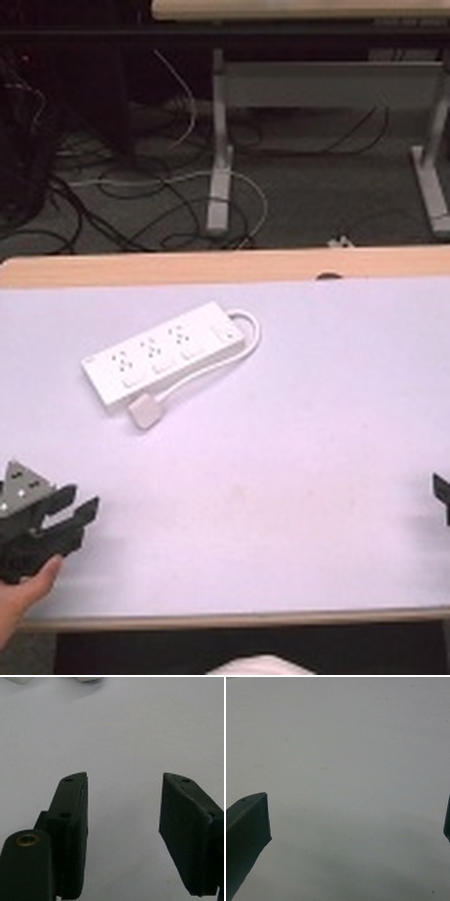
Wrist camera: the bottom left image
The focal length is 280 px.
the surface at [60, 746] behind the surface at [13, 873] (depth): 0.117 m
viewer distance to the surface at [140, 720]: 0.194 m
depth separation the surface at [42, 852] to the surface at [194, 680]: 0.153 m
farther target (the surface at [181, 732], the surface at [200, 809]): the surface at [181, 732]
distance the surface at [181, 732] to the surface at [194, 680]: 0.058 m
